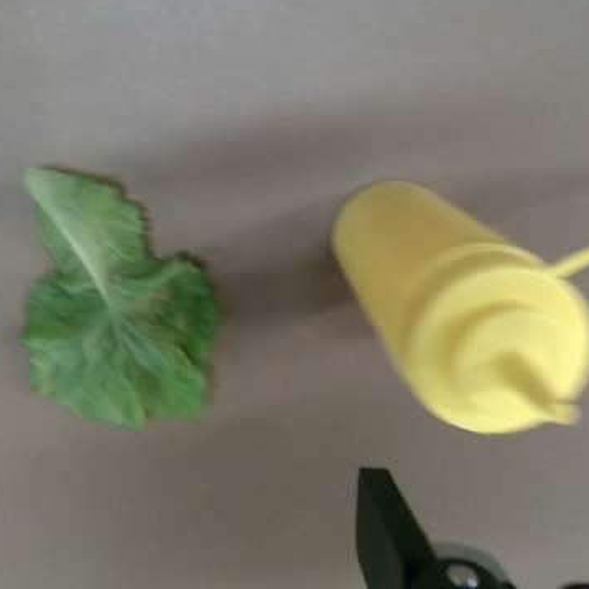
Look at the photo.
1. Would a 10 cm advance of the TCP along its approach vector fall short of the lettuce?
yep
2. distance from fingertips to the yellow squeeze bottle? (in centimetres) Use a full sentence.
The Euclidean distance from the gripper fingertips to the yellow squeeze bottle is 10.5 cm.
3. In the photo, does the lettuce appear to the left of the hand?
yep
